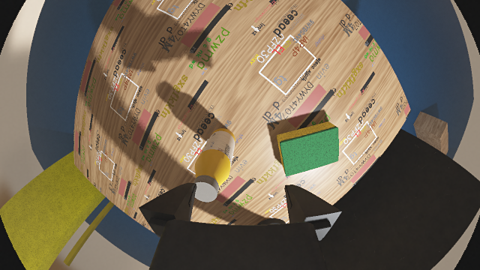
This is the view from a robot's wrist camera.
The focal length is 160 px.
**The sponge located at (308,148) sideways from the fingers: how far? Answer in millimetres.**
right: 119 mm

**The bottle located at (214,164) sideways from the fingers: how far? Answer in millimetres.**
left: 33 mm

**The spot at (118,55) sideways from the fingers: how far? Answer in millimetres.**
left: 271 mm

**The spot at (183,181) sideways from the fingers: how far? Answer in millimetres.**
left: 138 mm

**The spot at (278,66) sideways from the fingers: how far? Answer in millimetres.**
right: 63 mm

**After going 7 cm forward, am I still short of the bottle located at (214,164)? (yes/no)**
no

